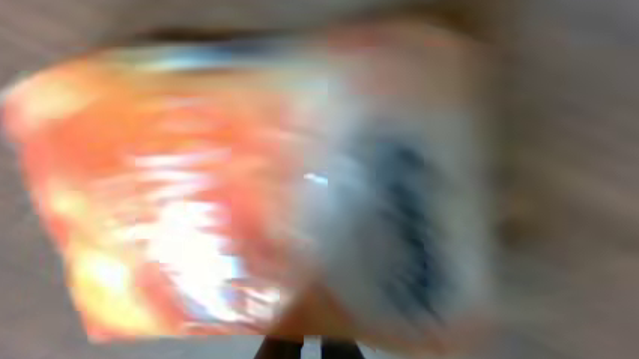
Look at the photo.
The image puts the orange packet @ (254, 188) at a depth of 8.5cm.
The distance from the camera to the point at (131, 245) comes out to 9.2cm.
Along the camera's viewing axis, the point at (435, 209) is 9.0cm out.
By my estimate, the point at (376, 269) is 9.0cm from the camera.
